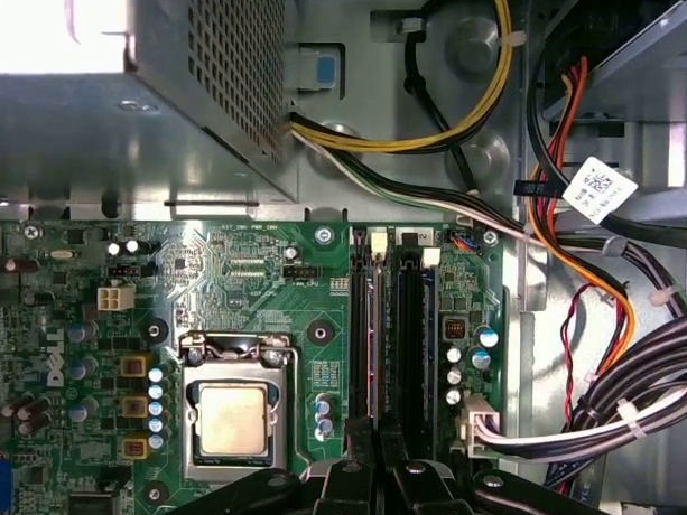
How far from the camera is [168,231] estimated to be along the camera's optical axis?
199 mm

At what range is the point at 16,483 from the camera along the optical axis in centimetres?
20.1

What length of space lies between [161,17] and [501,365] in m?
0.180

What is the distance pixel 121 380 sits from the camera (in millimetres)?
198

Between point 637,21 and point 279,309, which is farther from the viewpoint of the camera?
point 279,309

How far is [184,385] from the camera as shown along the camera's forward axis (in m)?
0.192

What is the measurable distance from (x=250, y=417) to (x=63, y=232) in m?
0.118

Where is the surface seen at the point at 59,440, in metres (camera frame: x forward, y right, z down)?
(0.201, -0.129, 0.084)

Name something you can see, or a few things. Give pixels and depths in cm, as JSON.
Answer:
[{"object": "white latch", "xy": [378, 244], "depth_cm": 17.8}, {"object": "processor socket", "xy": [233, 419], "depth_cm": 19.2}]

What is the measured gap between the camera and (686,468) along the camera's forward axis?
20.7 centimetres

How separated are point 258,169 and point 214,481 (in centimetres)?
14.5

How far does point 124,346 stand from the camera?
0.198 metres

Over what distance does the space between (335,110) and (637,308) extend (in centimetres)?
16.9

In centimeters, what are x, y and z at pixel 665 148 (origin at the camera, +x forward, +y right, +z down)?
(19.7, 14.4, -4.9)

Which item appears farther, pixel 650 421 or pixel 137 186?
pixel 137 186

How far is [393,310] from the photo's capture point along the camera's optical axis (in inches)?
7.39

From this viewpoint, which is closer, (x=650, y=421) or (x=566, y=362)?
(x=650, y=421)

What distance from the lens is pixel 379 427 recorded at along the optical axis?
145 mm
